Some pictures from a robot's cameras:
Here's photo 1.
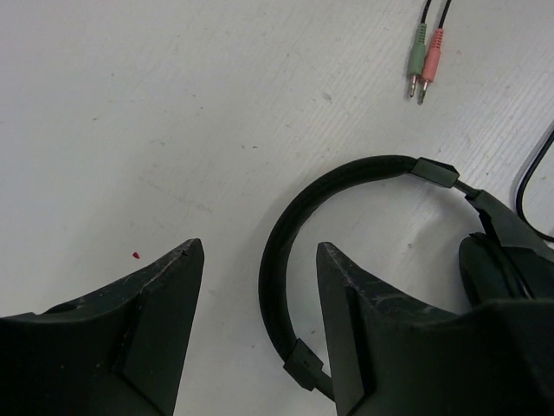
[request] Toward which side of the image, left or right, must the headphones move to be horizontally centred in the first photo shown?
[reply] left
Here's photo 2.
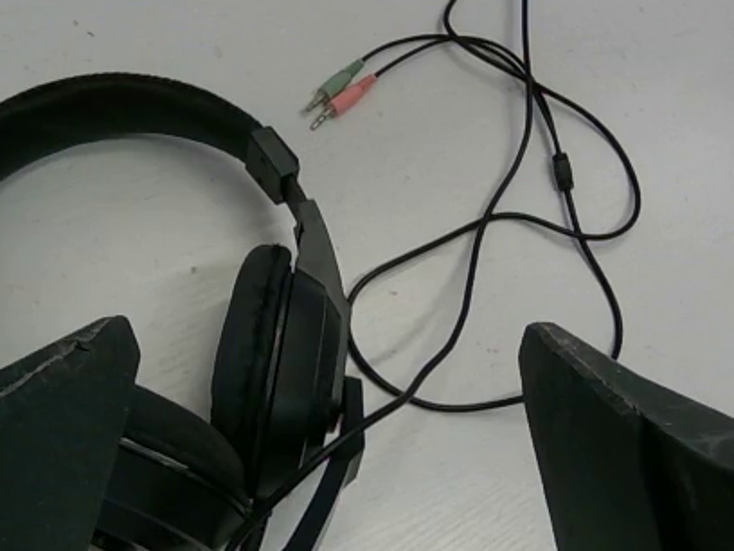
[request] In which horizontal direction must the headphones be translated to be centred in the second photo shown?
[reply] right
